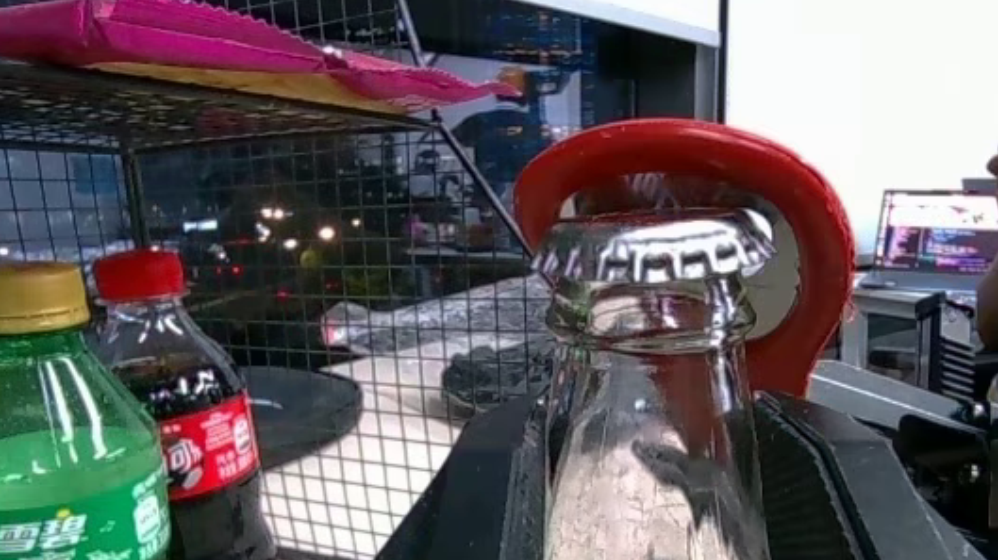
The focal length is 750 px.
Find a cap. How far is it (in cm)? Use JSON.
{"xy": [27, 298], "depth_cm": 21.8}
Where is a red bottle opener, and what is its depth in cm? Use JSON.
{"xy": [597, 157], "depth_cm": 9.4}
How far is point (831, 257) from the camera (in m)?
0.100
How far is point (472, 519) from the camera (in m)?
0.068
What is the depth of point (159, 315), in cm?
28.9
